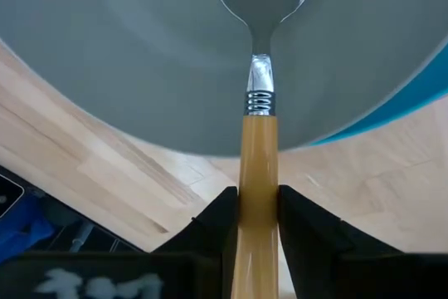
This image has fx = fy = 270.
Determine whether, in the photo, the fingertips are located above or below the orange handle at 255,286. In the photo, the fingertips are above the orange handle at 255,286.
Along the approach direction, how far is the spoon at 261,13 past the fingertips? Close to 42 mm.
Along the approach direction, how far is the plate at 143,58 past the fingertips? Close to 48 mm.
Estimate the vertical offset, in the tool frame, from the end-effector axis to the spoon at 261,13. The gripper should go 72 mm up.
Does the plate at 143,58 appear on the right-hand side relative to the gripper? No.
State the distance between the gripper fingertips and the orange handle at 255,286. That's about 33 mm.
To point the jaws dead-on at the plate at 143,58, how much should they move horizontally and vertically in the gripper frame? Go 55 mm left and 52 mm up.
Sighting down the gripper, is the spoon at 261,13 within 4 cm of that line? No.
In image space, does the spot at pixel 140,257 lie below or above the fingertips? In the image, the spot at pixel 140,257 is below the fingertips.
